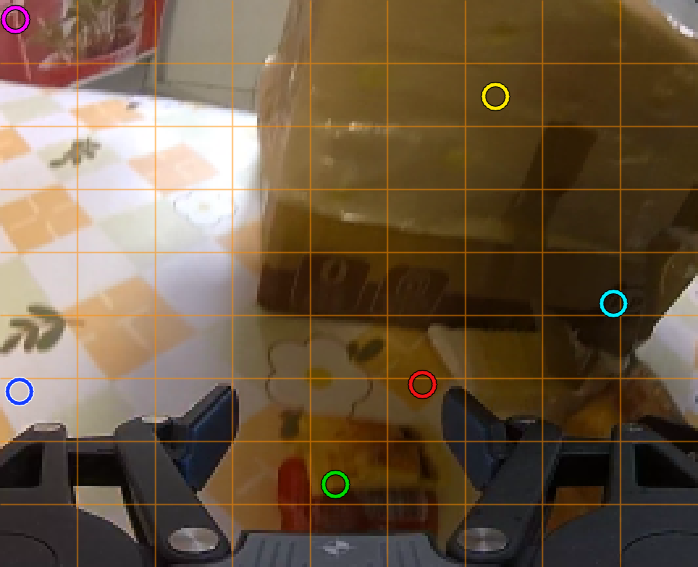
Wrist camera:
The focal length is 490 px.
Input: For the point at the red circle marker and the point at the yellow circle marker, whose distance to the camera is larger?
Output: the point at the red circle marker
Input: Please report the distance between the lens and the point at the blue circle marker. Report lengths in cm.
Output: 19 cm
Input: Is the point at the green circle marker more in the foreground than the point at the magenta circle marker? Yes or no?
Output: yes
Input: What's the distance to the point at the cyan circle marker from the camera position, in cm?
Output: 28 cm
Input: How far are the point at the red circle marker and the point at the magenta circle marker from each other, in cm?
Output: 99 cm
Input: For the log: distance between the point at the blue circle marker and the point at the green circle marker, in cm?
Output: 15 cm
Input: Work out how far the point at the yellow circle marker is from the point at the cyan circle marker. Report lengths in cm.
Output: 17 cm
